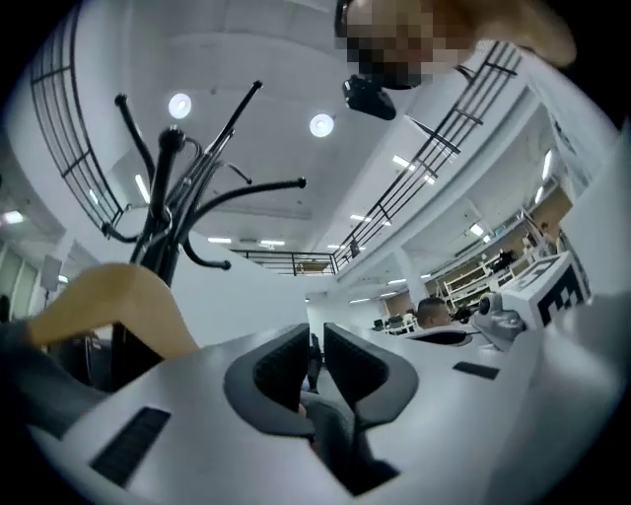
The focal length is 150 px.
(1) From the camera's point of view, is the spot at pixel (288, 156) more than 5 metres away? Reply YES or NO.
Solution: NO
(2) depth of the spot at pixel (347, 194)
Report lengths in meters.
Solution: 4.93
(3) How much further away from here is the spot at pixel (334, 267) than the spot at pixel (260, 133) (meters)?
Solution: 2.00
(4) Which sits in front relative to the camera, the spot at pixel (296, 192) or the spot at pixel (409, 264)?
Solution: spot at pixel (409, 264)
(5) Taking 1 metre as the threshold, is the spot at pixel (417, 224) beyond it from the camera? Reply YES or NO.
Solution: YES
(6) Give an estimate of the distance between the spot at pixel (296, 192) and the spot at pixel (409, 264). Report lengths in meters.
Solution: 4.13
